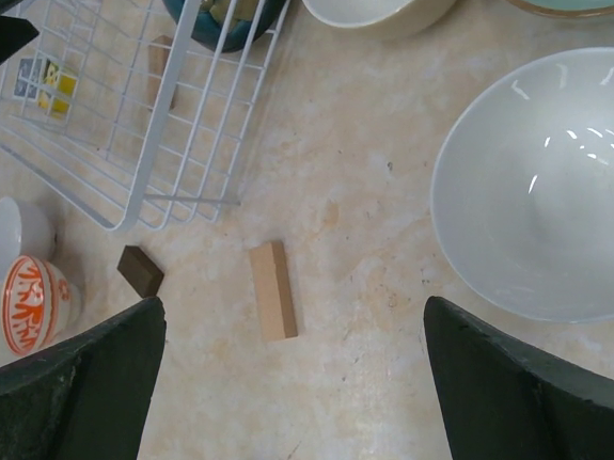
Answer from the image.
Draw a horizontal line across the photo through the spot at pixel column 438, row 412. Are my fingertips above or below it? Above.
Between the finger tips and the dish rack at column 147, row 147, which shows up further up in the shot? The dish rack at column 147, row 147.
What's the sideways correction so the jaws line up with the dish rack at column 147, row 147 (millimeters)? 99 mm to the left.
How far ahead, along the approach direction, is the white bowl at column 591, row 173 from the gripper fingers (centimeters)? About 10.6 cm.
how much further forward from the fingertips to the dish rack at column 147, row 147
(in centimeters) About 15.9 cm.
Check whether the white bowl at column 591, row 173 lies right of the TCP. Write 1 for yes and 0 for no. 1
